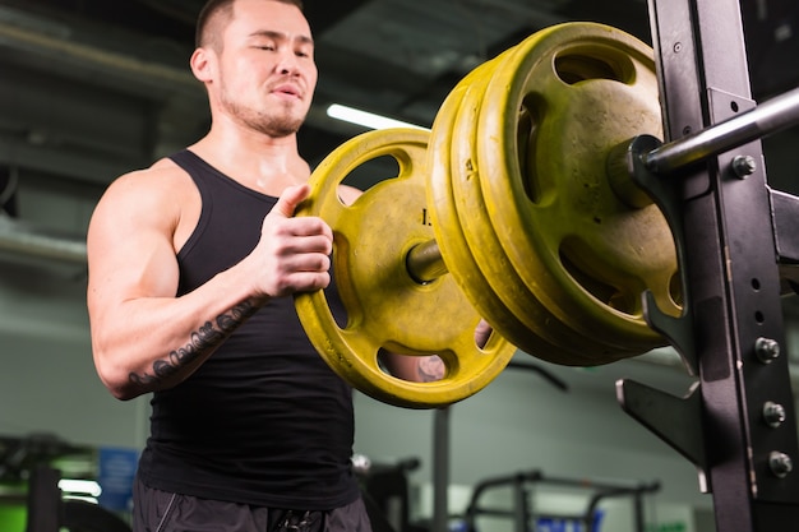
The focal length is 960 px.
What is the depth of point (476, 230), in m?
1.188
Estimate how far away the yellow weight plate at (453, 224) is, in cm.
121.2
